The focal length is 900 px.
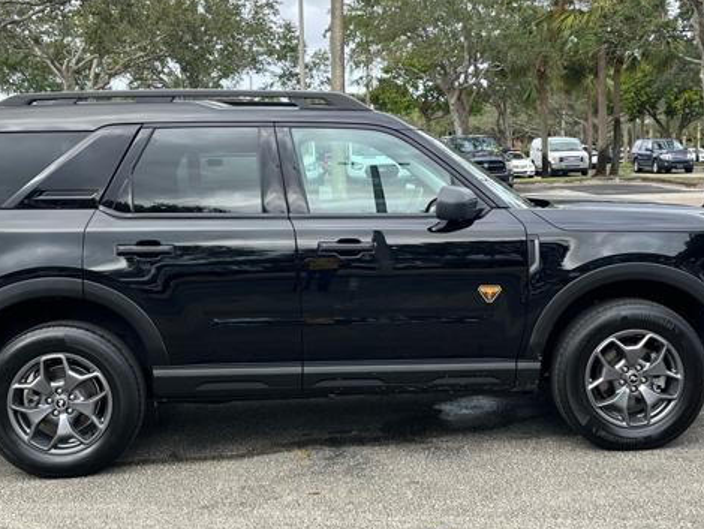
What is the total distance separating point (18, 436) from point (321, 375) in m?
1.49

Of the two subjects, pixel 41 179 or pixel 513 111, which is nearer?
pixel 41 179

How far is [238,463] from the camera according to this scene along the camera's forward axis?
4598 millimetres

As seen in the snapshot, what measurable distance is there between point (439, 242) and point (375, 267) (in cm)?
34

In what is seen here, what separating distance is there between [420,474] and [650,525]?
3.68ft

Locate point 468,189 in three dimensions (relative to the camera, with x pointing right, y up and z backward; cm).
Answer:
(58, 38, -451)

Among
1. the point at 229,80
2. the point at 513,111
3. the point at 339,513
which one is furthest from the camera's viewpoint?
the point at 513,111

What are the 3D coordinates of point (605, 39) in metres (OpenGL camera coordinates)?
(7.93, 7.02, -28.07)

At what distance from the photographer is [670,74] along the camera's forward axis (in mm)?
36942

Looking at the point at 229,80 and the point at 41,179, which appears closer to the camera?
the point at 41,179

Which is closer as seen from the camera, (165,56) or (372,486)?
(372,486)

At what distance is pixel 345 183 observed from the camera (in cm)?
457

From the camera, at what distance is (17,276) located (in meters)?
4.31

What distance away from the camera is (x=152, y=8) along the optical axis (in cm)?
2764

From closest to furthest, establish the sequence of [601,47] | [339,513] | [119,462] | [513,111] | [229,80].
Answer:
[339,513]
[119,462]
[601,47]
[229,80]
[513,111]

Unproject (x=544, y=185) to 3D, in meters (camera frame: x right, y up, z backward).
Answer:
(6.75, 2.79, -31.56)

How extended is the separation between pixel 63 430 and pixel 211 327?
89 centimetres

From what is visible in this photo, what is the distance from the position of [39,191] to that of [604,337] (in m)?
2.90

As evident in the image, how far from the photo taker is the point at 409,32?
32.9 metres

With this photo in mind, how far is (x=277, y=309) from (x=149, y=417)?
1453mm

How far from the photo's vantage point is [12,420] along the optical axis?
4361 millimetres

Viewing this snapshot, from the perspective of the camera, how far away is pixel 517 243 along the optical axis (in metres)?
4.48

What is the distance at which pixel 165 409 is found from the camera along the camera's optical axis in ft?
18.7
